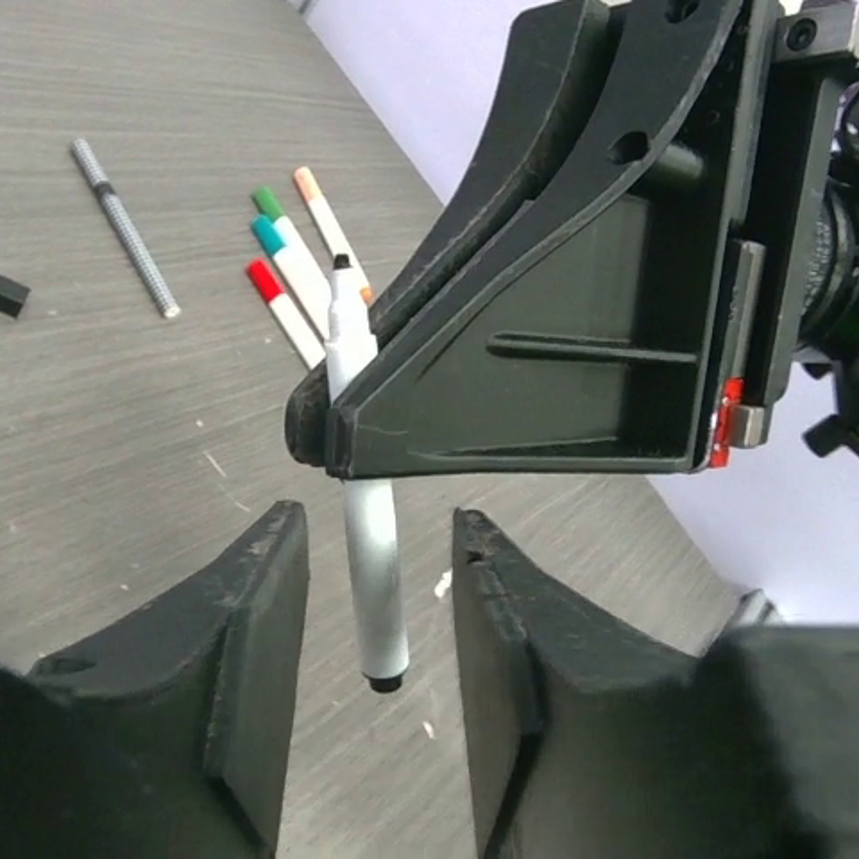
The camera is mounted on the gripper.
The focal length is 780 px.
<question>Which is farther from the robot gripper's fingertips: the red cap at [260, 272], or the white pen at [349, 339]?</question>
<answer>the red cap</answer>
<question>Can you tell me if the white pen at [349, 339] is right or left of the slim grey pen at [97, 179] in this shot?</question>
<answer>right</answer>
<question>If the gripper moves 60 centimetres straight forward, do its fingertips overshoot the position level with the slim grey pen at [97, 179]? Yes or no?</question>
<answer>yes</answer>
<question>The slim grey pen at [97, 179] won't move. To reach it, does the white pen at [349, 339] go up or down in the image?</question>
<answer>up</answer>
